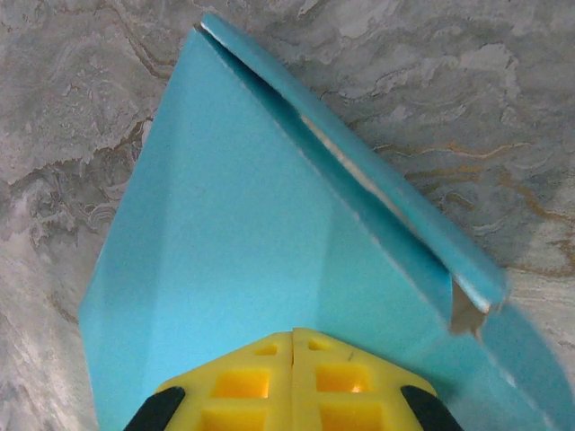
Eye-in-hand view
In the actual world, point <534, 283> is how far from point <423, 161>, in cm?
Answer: about 4.8cm
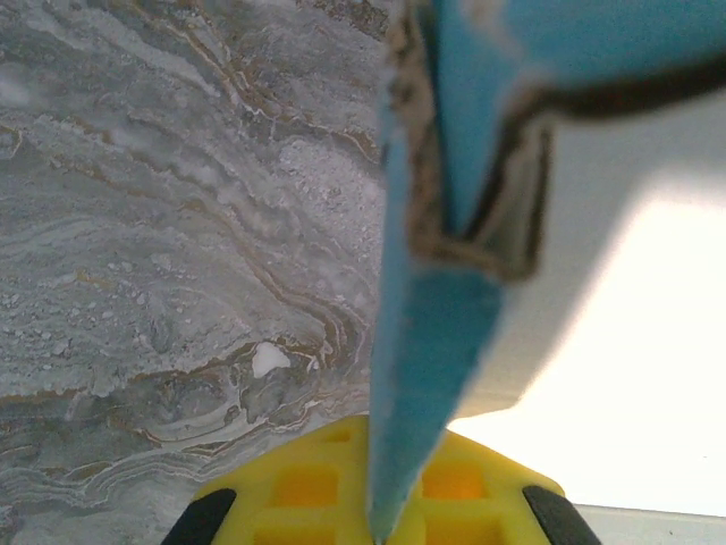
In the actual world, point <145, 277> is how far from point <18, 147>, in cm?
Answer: about 7.7cm
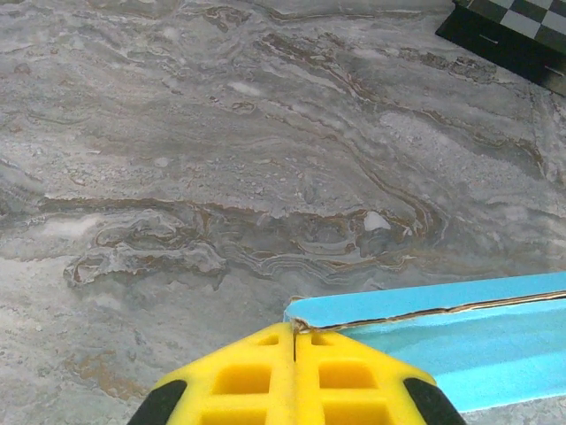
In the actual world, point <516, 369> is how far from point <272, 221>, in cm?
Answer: about 18.8cm
